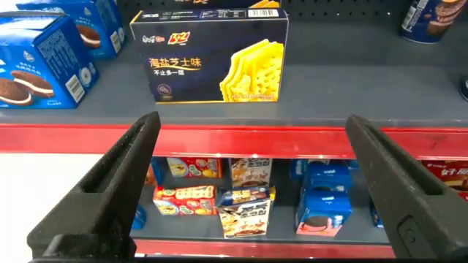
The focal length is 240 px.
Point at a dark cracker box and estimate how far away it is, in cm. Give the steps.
Pixel: (216, 59)
Opposite edges: (141, 57), (284, 50)
Size in the image = sqrt((284 - 141)**2 + (57 - 50)**2) = 143 px
Physical size ~ 15.6 cm
Depth = focal length * physical size / size in the image = 240 * 15.6 / 143 = 26.2 cm
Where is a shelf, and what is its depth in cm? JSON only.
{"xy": [241, 139], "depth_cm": 28.0}
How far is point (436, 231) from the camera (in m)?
0.07
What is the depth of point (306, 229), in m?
0.56
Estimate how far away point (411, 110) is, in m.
0.29
